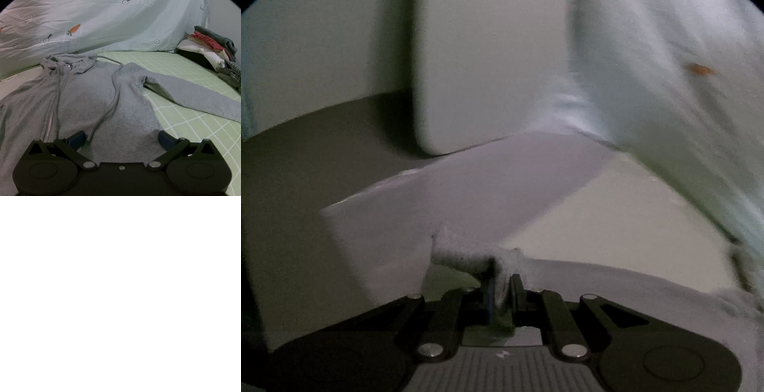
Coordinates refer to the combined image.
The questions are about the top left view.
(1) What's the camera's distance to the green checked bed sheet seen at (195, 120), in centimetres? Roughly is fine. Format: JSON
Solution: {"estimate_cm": 18}
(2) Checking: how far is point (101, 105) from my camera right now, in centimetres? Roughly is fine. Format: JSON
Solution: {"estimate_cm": 19}
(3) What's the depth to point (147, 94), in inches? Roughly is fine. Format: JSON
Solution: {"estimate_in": 9}
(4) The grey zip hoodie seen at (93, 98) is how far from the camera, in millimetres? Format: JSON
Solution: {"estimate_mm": 211}
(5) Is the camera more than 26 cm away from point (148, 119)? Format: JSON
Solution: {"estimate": false}
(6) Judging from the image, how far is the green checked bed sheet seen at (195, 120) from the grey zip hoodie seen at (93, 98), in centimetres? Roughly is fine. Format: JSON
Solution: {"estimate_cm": 20}
